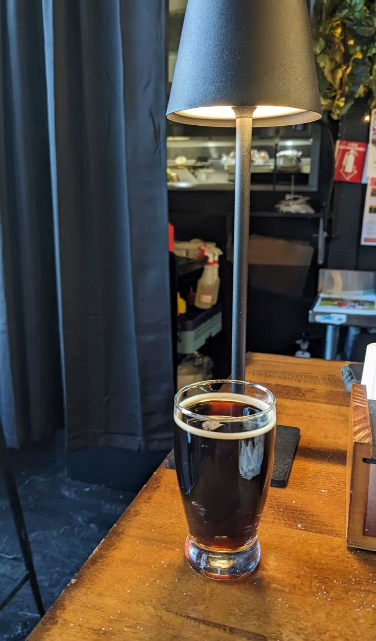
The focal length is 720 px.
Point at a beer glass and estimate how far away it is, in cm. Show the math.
Position in the image: (223, 472)
Edge pixels: (222, 579), (227, 379)
Apparent span = √((227 - 222)² + (579 - 379)²) = 200 px
Real span ≈ 14.8 cm
Depth = focal length · real span / apparent span = 720 · 14.8 / 200 = 53.3 cm
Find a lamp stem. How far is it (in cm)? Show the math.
Position in the image: (241, 247)
Edge pixels: (237, 380), (245, 116)
Apparent span = √((245 - 237)² + (380 - 116)²) = 264 px
Real span ≈ 22.5 cm
Depth = focal length · real span / apparent span = 720 · 22.5 / 264 = 61.4 cm
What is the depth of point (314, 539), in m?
0.561
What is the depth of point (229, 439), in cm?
52.0
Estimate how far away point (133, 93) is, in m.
0.914
